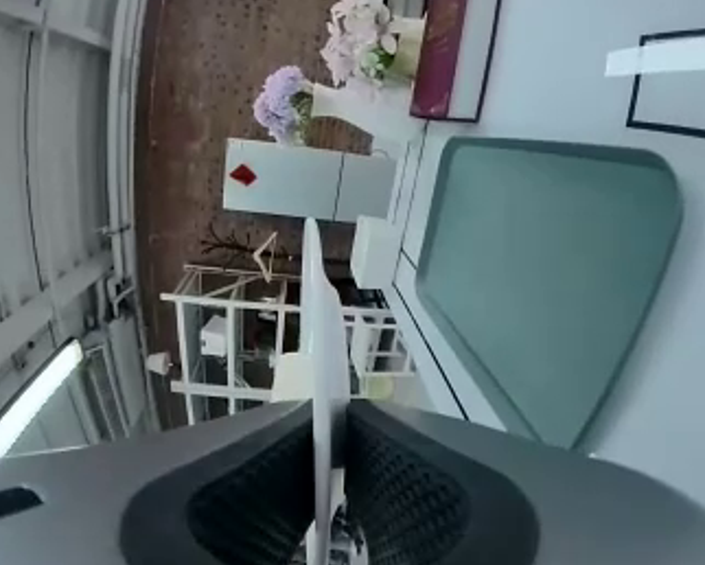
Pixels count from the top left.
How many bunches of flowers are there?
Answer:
There are two bunches of flowers.
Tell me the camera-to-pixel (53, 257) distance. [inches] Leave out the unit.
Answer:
84.8
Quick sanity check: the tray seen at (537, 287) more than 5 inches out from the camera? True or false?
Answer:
true
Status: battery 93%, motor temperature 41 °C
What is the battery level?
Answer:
The battery level is 93%.
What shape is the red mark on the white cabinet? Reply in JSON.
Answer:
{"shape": "diamond"}
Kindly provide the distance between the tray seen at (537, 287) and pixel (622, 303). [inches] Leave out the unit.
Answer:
3.6
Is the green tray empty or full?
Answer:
The green tray is empty.
